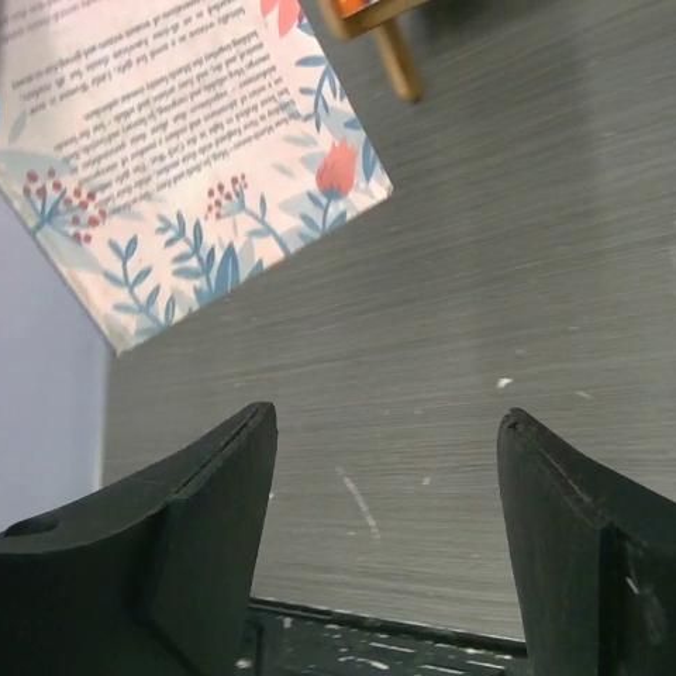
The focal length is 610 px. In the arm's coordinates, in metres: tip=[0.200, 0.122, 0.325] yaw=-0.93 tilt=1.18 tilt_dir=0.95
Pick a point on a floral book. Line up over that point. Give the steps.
Floral book: pixel (151, 116)
Spot straight below the gripper: (674, 451)
Gap right in the image ≈ -0.101 m
Gap up in the image ≈ 0.116 m
Image right, in the arm's axes = (cos(yaw), sin(yaw)) = (cos(-0.93), sin(-0.93)) = (0.598, -0.802)
Image up, in the arm's axes = (-sin(yaw), cos(yaw)) = (0.802, 0.598)
Move = gap right × image right + gap up × image up = -0.101 × (0.598, -0.802) + 0.116 × (0.802, 0.598) = (0.033, 0.150) m
Target = tip + move = (0.200, 0.122) + (0.033, 0.150) = (0.233, 0.272) m
Distance to move = √(0.033² + 0.150²) = 0.154 m
Lined up already (within 0.02 m)? 0.154 ≥ 0.02, so no
